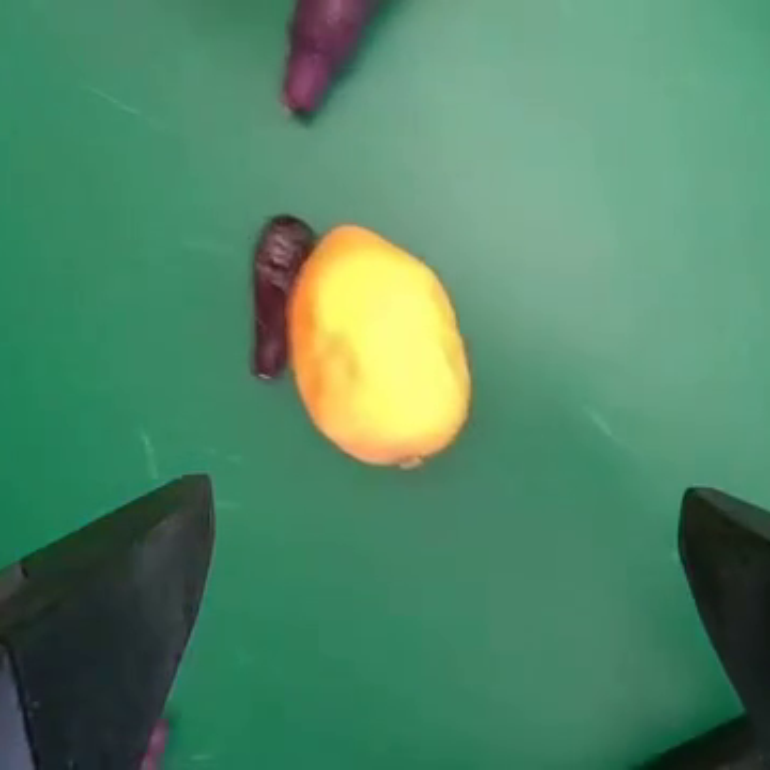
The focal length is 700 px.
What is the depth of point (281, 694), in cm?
27.1
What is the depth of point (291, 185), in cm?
25.4
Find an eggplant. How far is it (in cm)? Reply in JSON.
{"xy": [289, 236], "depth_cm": 24.2}
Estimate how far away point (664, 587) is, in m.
0.251
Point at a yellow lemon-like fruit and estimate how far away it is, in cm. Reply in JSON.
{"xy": [379, 362], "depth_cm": 20.3}
